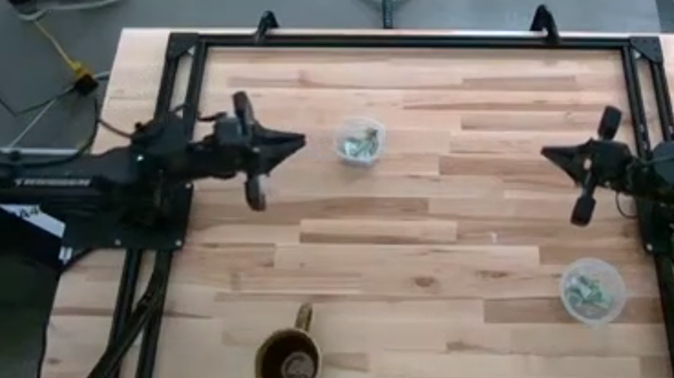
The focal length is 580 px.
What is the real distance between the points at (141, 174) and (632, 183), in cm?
72.1
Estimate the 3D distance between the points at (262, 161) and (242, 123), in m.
0.09
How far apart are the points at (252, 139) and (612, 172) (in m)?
0.53
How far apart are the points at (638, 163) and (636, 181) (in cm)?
2.8
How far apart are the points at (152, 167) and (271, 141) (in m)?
0.17
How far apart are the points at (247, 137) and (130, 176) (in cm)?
17.3
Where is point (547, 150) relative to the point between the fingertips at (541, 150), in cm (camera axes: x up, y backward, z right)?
0.0, 0.7, 0.7
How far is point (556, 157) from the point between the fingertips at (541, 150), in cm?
2.9
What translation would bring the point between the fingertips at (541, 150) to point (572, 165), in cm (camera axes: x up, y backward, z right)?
-2.2, 3.4, 4.0
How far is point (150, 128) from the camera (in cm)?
79.3
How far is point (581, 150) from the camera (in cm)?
90.0
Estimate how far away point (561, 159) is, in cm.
91.4
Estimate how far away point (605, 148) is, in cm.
83.9
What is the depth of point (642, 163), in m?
0.88
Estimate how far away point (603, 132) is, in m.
0.92
